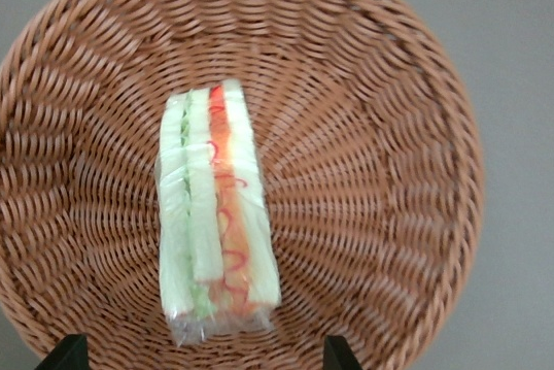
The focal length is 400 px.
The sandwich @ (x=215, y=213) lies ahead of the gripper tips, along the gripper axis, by 1.2 centimeters.
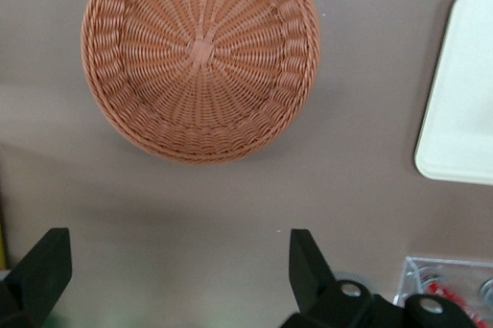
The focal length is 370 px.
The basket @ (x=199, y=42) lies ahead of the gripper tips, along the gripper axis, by 35.2 centimeters.
